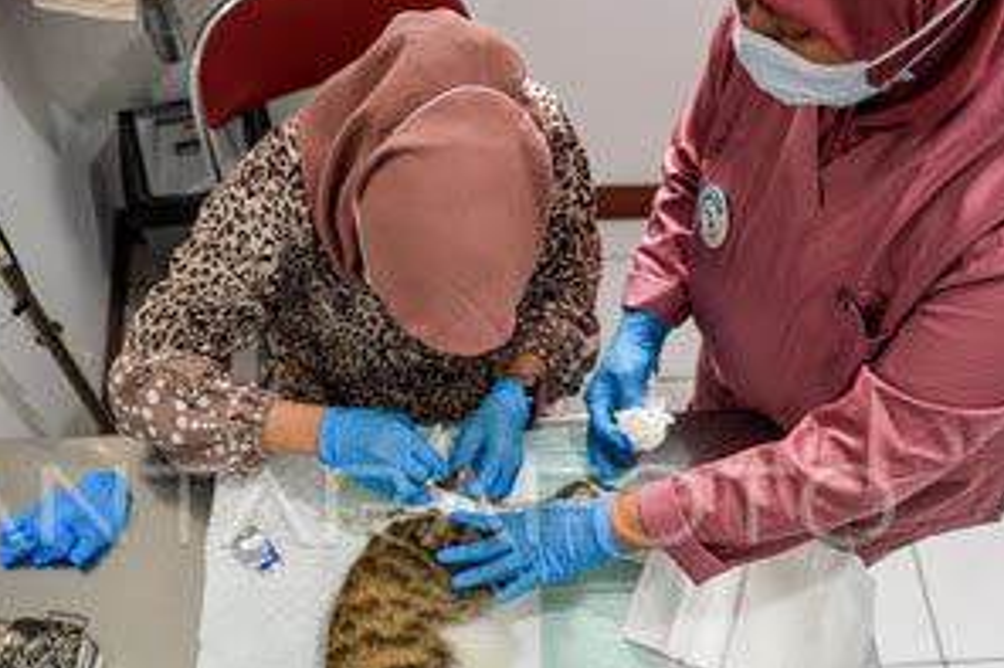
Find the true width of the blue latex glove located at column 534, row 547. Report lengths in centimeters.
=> roughly 8.0 cm
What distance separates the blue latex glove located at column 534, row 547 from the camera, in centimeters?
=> It's 125.2 cm away.
